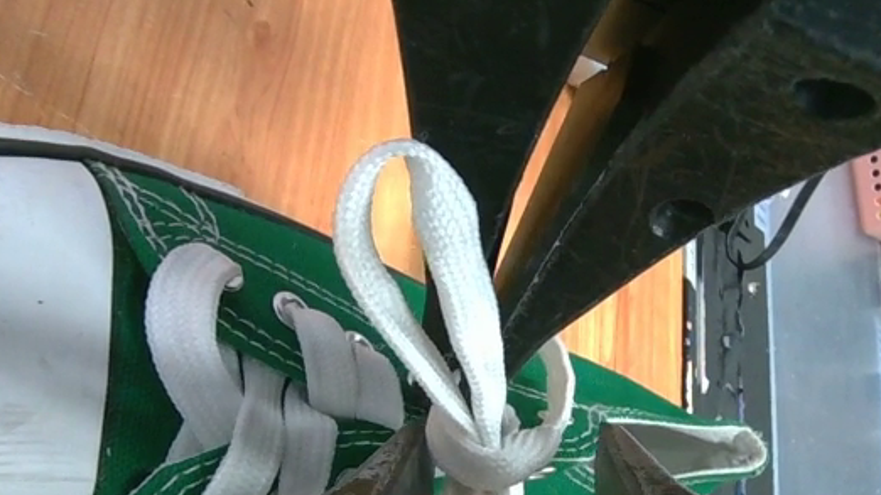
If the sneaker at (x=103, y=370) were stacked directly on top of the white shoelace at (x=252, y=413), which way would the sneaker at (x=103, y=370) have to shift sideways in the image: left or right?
right
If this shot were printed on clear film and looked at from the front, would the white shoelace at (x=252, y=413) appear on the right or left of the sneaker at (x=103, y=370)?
right
